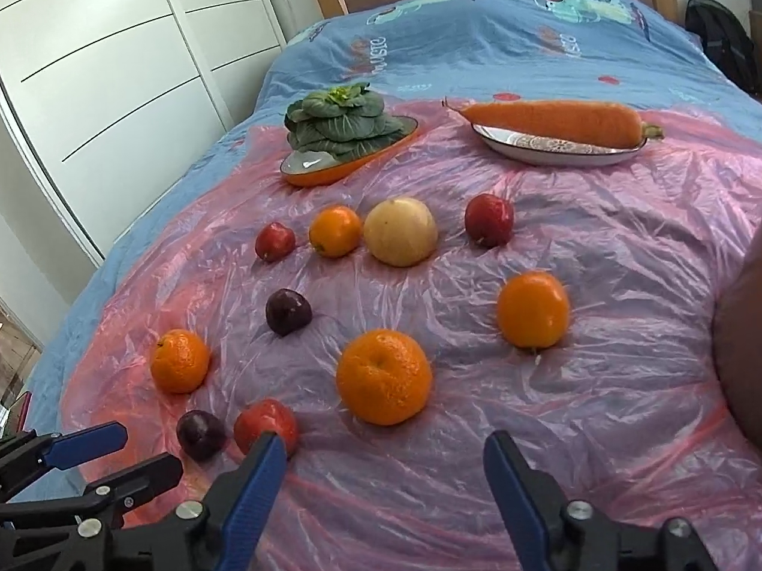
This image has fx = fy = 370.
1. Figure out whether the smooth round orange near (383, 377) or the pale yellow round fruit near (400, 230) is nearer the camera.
The smooth round orange
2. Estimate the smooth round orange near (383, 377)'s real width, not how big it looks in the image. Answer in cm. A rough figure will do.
About 4 cm
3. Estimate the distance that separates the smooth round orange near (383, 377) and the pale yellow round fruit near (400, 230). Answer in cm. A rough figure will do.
About 12 cm
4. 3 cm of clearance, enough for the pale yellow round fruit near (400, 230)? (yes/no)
No
